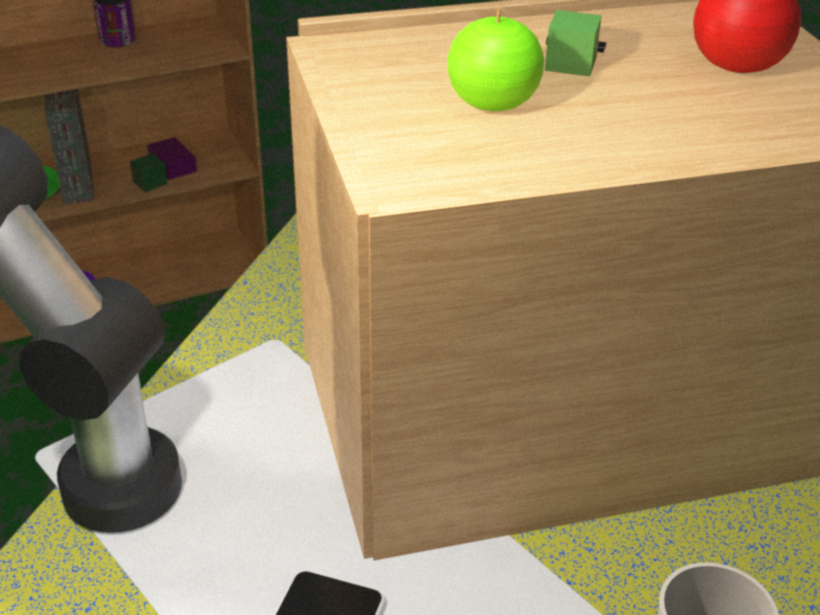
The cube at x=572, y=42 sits 85.5 centimetres from the camera.
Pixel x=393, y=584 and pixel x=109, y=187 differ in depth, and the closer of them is pixel x=393, y=584.
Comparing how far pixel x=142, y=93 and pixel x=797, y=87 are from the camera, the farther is pixel x=142, y=93.
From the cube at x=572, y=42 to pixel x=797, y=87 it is 17.5 centimetres.
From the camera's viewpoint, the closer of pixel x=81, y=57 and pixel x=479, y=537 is pixel x=479, y=537.
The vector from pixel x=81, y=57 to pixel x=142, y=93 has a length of 23.4 centimetres.
